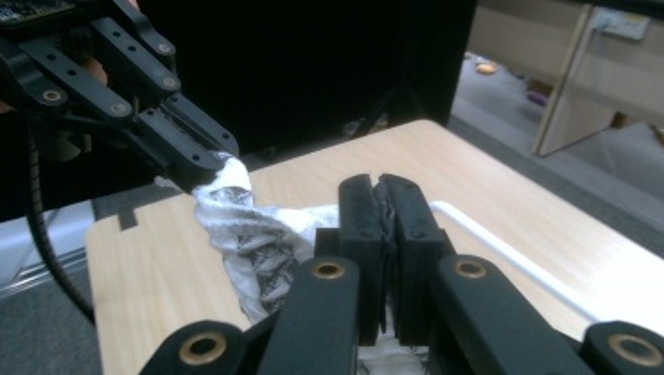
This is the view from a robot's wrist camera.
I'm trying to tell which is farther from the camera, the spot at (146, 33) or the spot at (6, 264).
spot at (6, 264)
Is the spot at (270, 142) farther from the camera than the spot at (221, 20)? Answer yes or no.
Yes
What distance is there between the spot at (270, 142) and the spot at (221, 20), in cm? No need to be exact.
46
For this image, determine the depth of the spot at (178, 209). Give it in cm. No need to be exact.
54
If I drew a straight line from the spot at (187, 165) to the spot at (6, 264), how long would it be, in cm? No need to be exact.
144
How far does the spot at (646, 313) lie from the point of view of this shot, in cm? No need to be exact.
41
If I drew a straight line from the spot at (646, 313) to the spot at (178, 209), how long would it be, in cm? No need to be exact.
57
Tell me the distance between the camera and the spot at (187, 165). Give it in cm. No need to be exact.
16
